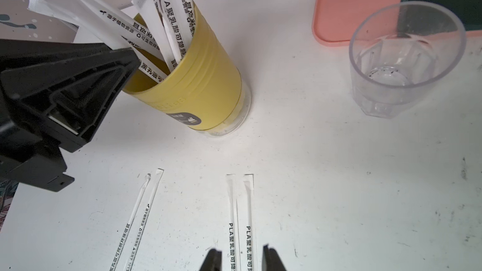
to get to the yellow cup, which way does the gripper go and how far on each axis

4.1 cm left, 2.4 cm up, 16.9 cm forward.

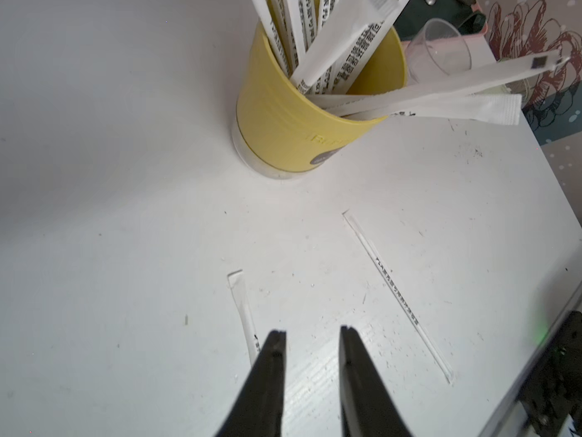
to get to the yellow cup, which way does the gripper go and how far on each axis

1.8 cm left, 2.3 cm up, 14.0 cm forward.

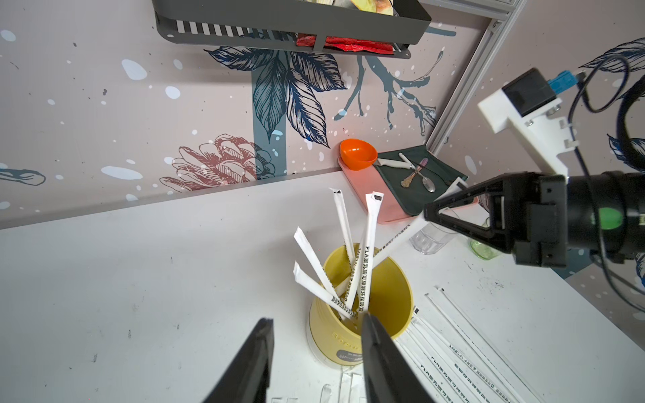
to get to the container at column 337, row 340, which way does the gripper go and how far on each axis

2.2 cm right, 17.2 cm down, 10.2 cm forward.

